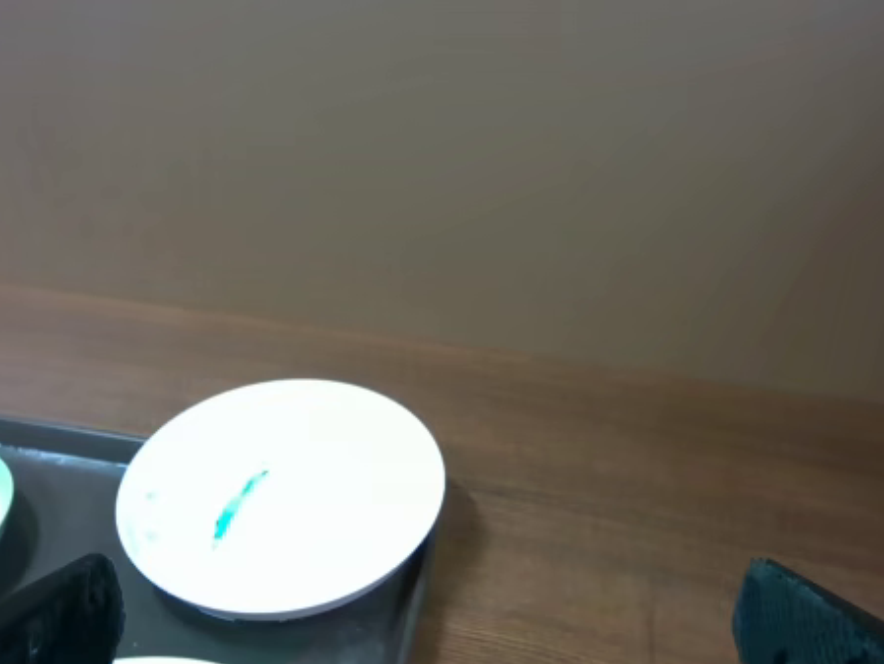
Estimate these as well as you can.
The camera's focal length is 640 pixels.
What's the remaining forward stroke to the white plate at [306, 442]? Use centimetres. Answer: 28.4 centimetres
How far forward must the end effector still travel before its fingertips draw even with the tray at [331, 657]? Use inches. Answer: 5.5 inches
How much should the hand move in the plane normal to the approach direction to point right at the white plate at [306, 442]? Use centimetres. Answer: Left by 8.3 centimetres, then down by 15.6 centimetres
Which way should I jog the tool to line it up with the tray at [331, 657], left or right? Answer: Left
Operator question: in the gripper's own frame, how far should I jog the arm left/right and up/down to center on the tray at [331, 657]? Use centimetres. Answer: Left by 4.6 centimetres, then down by 18.2 centimetres
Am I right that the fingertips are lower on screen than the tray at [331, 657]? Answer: No
